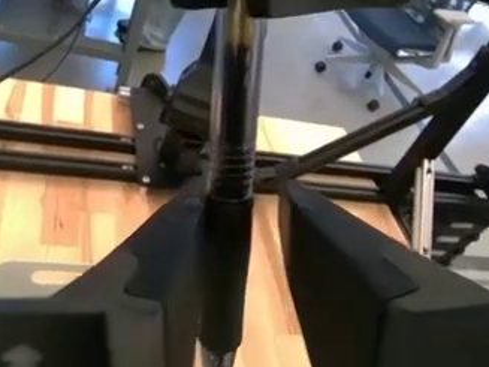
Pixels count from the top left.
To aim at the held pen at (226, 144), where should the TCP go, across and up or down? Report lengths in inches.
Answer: left 0.2, up 0.7
